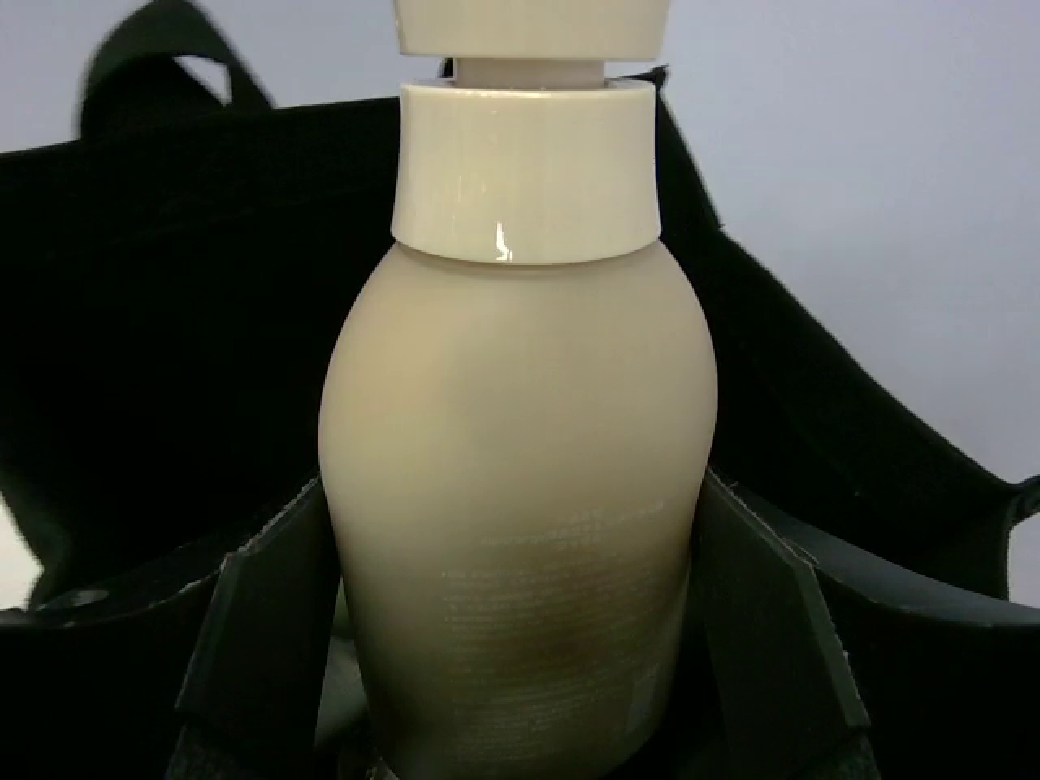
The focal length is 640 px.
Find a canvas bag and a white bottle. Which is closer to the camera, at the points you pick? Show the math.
Canvas bag: at (197, 242), depth ≈ 18.5 cm
White bottle: at (517, 405), depth ≈ 9.1 cm
Compare the depths: 9.1 < 18.5
Answer: white bottle
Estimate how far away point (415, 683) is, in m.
0.11
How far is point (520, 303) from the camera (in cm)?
9.1
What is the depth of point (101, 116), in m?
0.16
